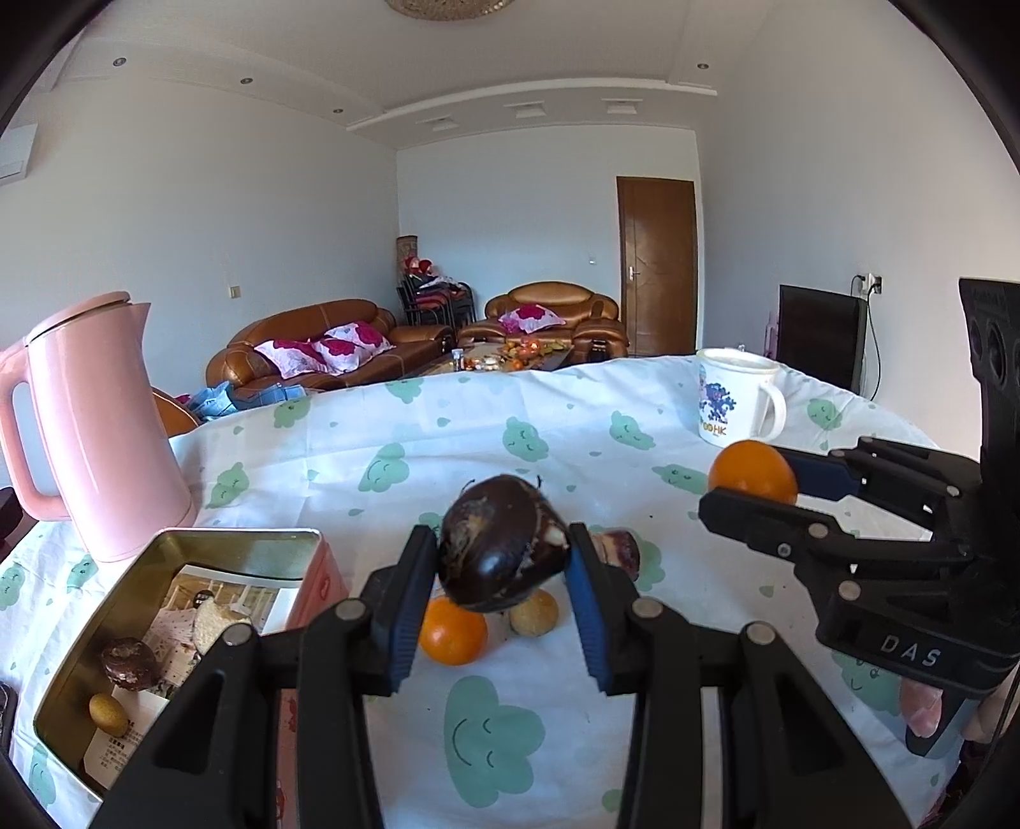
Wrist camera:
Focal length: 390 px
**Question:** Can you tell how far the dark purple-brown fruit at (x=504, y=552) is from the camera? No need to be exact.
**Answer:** 101 mm

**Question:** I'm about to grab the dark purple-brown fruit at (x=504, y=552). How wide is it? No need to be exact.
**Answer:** 39 mm

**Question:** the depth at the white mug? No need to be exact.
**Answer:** 351 mm

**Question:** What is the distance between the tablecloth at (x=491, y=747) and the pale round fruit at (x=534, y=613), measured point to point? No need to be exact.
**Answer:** 73 mm

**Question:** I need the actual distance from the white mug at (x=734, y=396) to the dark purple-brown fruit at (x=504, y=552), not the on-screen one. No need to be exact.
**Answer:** 356 mm

